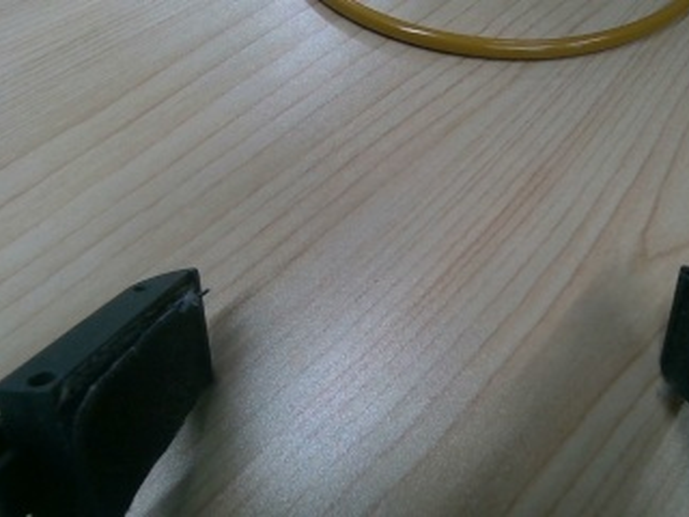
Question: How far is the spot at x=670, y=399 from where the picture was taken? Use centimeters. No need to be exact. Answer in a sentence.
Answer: The camera is separated from the spot at x=670, y=399 by 9 cm.

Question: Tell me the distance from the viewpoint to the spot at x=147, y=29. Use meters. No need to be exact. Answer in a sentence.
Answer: The spot at x=147, y=29 sits 0.15 m from the camera.

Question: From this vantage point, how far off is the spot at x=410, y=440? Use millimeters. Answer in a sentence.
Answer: Relative to the camera, the spot at x=410, y=440 sits at a depth of 88 mm.

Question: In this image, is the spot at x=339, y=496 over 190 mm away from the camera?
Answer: no

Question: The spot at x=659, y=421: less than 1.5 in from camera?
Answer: no

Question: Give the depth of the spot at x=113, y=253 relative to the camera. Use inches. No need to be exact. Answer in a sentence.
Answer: The spot at x=113, y=253 sits 4 in from the camera.

